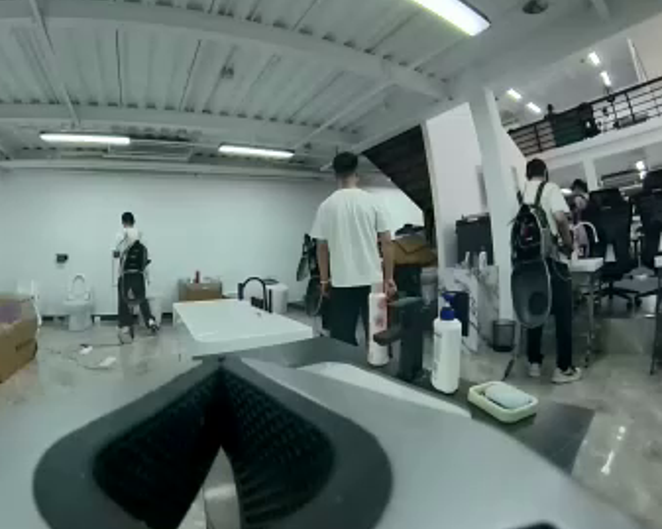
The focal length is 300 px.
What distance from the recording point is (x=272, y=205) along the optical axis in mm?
5705

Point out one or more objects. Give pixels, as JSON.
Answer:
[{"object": "sink counter", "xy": [572, 431]}]

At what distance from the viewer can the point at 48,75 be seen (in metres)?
1.733

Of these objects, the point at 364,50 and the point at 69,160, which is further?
the point at 69,160

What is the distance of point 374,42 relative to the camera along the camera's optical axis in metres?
2.516

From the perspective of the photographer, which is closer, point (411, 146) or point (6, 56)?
point (6, 56)

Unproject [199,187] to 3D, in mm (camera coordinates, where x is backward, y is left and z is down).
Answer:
(-4848, 2310, -1372)

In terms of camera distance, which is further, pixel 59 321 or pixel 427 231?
pixel 427 231

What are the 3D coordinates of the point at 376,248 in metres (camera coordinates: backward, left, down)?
(-2.180, -0.317, -0.107)

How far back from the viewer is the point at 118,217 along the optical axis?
402.3 centimetres

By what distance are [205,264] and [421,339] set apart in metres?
4.809

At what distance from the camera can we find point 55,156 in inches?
127.04

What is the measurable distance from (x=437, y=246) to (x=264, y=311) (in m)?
3.284

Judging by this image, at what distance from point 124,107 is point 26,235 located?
284.5 centimetres

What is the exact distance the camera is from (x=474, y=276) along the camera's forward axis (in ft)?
10.072

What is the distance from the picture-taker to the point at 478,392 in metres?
0.661

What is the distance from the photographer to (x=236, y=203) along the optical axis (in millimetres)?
5272

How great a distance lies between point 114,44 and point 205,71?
99.5 centimetres
